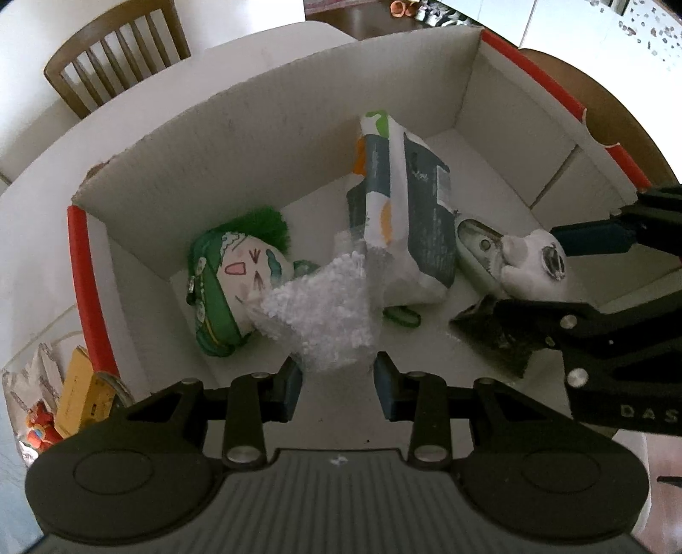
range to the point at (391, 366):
115 mm
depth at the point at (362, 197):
153 mm
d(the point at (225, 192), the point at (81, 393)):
177 mm
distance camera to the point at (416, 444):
63 mm
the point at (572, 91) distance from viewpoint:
278 mm
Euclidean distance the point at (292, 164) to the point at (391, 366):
144 mm
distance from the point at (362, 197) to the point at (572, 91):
386 mm
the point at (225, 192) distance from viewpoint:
184 mm
